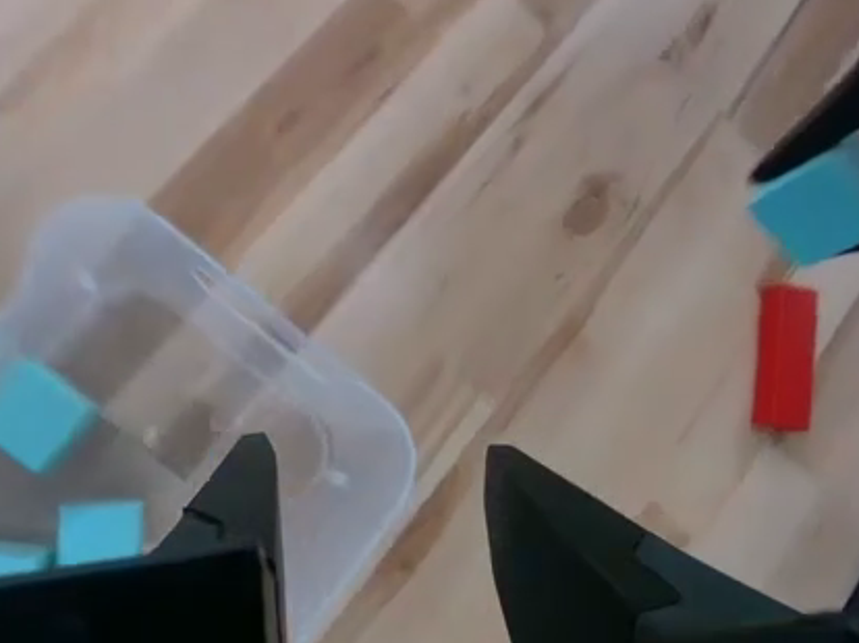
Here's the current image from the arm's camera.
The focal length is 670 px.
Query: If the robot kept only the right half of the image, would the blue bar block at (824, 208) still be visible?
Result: Yes
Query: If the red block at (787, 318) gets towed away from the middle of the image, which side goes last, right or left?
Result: Left
